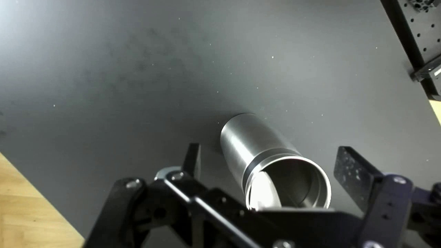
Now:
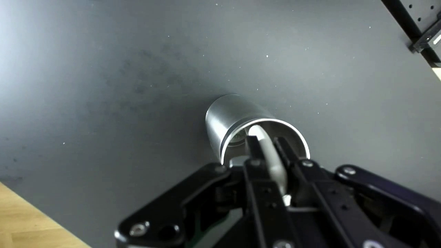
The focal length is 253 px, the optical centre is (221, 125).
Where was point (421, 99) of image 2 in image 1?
[413, 127]
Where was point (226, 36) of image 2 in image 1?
[236, 29]
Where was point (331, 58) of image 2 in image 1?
[334, 71]
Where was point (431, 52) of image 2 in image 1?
[430, 84]
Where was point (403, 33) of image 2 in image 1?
[407, 59]
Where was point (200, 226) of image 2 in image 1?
on the gripper
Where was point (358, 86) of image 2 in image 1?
[355, 103]
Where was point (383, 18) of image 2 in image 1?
[390, 41]
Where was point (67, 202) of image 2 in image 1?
[47, 166]
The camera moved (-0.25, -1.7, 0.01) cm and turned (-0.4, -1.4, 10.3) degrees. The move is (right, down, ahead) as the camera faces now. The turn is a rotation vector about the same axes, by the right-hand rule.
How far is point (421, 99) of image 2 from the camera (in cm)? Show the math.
In image 1: (413, 127)
Lens distortion: small
Corrected for the turn = (413, 127) rotated by (0.4, 1.4, -10.3) degrees = (420, 90)
Parallax in y = 90 - 99 = -9 px, too small to triangulate
Estimated depth ≈ 49.0 cm
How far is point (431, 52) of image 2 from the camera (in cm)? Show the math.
In image 1: (430, 84)
Lens distortion: small
Corrected for the turn = (430, 84) rotated by (0.4, 1.4, -10.3) degrees = (430, 43)
Parallax in y = 43 - 52 = -9 px, too small to triangulate
Estimated depth ≈ 47.5 cm
